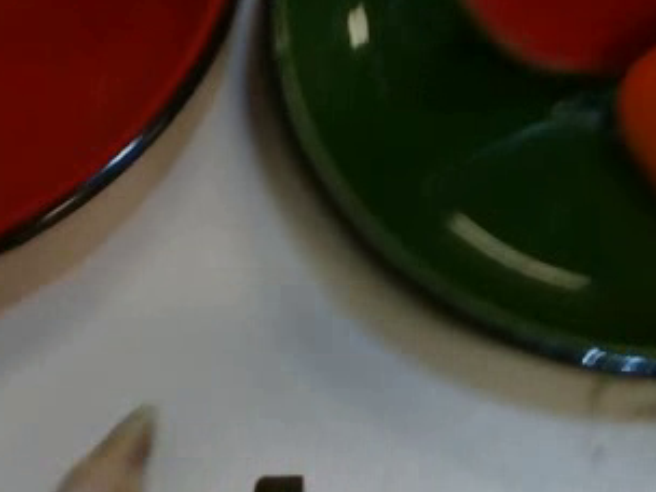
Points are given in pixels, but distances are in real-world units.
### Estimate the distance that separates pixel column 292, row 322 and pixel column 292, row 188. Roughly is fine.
0.04 meters

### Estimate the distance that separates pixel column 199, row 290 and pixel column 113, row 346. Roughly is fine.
0.03 meters

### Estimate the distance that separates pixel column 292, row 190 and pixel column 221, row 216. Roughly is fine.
0.02 meters

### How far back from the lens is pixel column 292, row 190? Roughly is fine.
0.39 meters

